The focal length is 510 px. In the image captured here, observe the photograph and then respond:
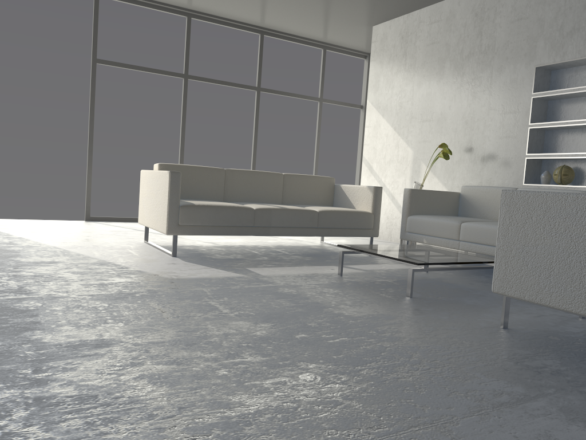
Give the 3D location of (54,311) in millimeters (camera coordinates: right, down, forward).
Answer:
(-927, 354, 1969)

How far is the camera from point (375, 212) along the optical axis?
14.4ft

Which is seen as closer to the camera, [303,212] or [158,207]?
[158,207]

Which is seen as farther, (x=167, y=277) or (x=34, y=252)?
(x=34, y=252)

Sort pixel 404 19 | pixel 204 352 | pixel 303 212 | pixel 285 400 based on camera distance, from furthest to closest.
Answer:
pixel 404 19, pixel 303 212, pixel 204 352, pixel 285 400

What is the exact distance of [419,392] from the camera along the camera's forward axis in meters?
1.41

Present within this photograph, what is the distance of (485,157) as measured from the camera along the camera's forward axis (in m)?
4.62

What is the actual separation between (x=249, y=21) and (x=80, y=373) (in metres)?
5.58

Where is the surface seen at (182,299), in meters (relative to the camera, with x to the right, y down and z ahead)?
(-0.50, 0.36, 2.31)

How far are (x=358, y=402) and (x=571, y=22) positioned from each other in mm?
3874

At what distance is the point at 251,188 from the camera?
4.41 m

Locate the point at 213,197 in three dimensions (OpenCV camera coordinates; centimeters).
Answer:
(-67, -18, 424)

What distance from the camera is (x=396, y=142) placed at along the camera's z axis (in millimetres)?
5640

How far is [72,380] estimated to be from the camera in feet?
4.38

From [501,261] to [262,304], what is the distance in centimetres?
105

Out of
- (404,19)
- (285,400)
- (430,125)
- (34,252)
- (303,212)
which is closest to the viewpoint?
(285,400)

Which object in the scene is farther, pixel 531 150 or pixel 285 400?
pixel 531 150

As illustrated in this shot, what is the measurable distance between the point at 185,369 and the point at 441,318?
1.28m

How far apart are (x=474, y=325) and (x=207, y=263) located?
178 cm

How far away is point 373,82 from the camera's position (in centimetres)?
601

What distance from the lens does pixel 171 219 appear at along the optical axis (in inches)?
137

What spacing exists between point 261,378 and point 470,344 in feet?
2.95

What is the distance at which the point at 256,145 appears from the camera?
654 cm
